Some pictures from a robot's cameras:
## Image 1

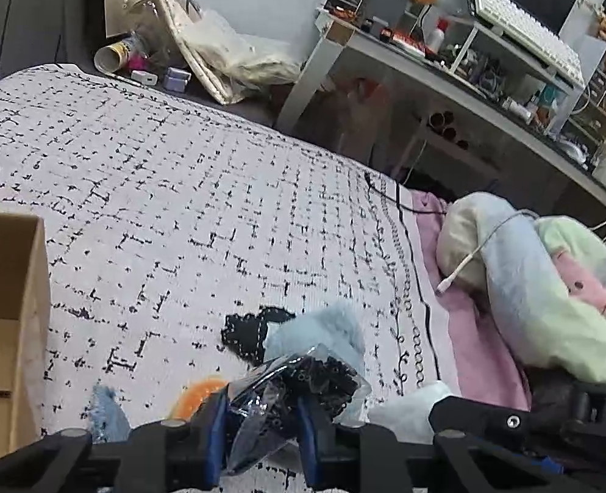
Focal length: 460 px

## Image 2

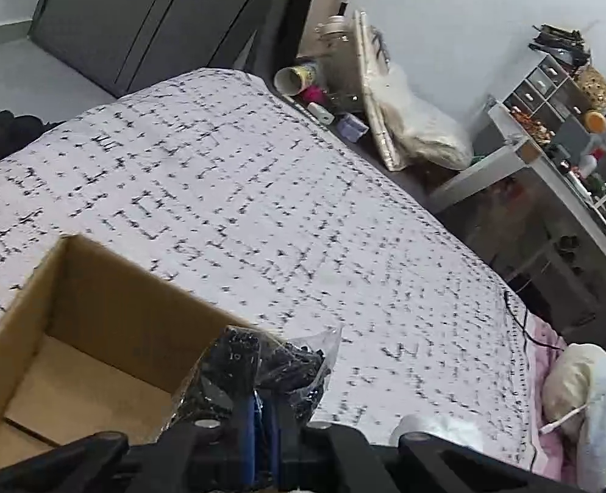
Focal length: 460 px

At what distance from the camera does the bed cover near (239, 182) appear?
50.3 cm
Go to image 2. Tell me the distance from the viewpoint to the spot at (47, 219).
31.9 cm
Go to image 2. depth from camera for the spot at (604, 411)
50.7 cm
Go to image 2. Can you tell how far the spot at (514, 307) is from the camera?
73.5 cm
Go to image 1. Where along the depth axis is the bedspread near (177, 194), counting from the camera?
49.1 cm
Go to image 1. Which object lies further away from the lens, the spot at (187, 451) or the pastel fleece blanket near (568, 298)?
the pastel fleece blanket near (568, 298)
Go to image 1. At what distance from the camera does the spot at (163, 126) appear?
62.9 cm
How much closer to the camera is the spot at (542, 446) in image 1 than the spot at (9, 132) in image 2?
73.1 cm
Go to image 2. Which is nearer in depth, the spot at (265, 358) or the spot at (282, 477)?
the spot at (282, 477)
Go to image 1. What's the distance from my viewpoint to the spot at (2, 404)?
22.7 cm
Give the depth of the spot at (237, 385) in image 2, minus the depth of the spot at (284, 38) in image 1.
-96.0 cm
